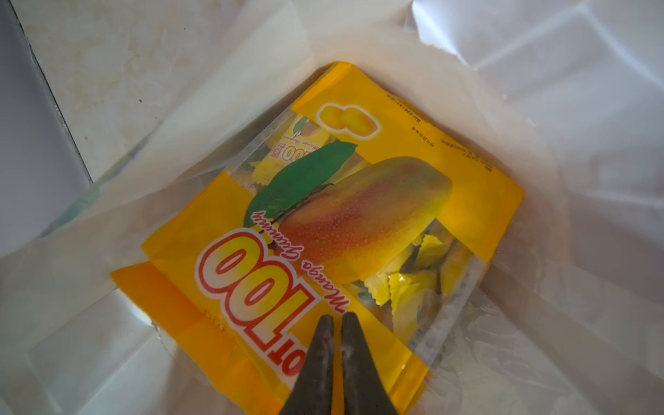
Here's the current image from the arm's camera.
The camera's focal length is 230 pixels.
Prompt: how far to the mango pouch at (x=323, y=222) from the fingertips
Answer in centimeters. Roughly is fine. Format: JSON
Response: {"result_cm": 4}

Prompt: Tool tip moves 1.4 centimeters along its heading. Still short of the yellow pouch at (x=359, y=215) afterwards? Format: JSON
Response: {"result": true}

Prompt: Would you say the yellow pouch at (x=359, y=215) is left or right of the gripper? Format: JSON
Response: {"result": "right"}

